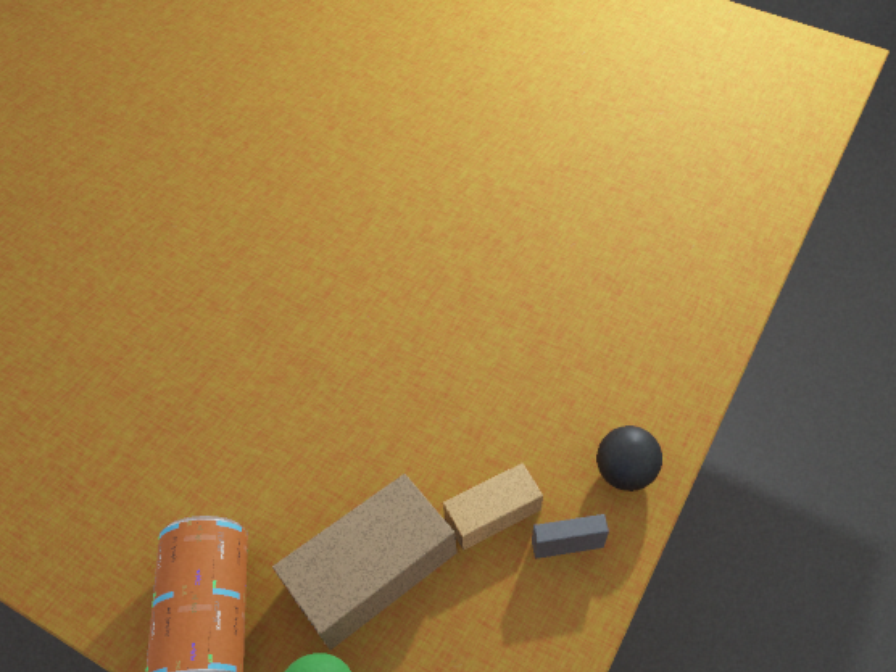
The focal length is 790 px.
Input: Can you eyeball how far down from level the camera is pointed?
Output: Around 53 degrees.
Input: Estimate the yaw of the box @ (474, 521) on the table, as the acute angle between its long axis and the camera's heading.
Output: Around 66 degrees.
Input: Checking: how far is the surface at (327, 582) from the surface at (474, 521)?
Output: Around 125 millimeters.
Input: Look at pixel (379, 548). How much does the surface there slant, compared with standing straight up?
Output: Around 90 degrees.
